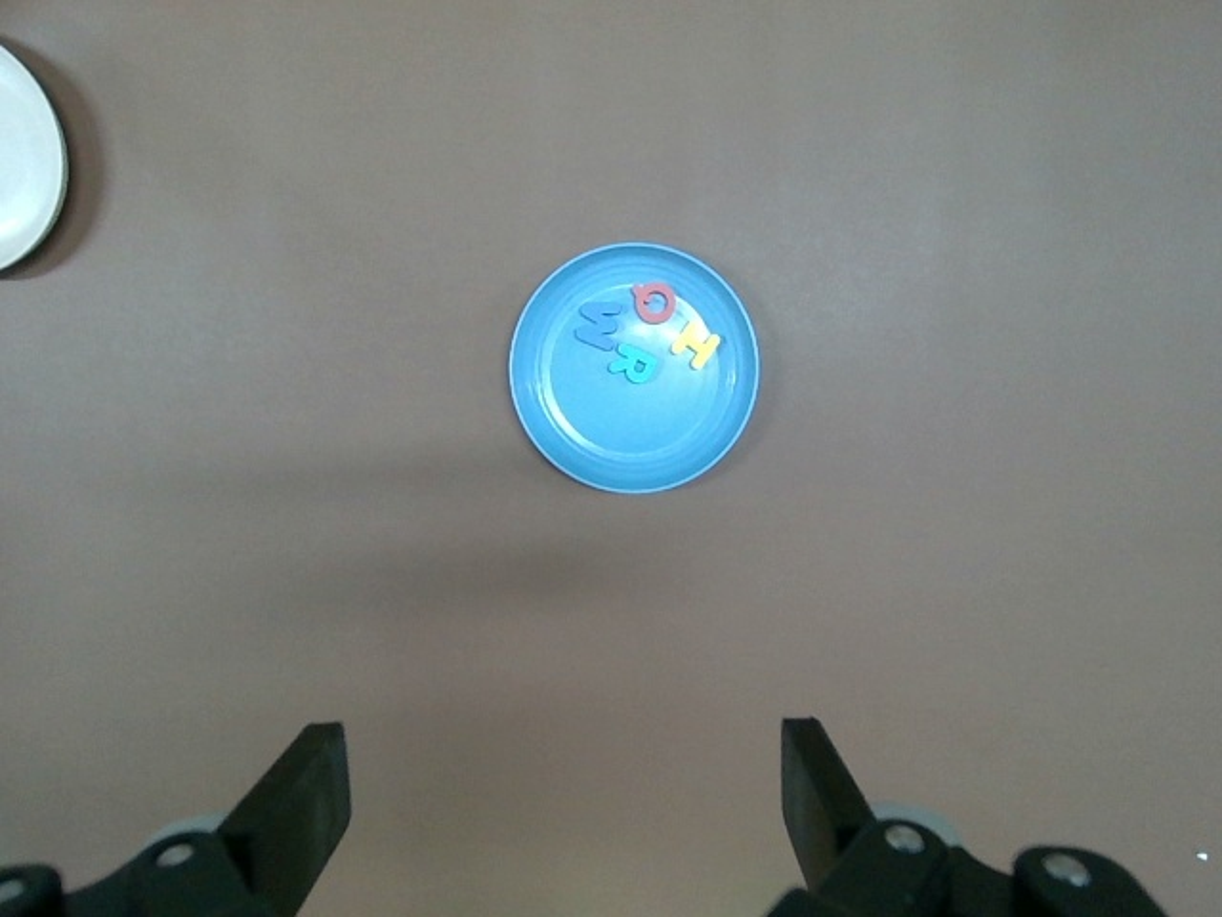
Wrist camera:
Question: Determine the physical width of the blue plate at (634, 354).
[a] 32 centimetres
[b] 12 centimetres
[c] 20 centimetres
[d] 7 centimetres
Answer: c

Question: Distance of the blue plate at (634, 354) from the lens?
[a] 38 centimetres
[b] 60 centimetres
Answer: b

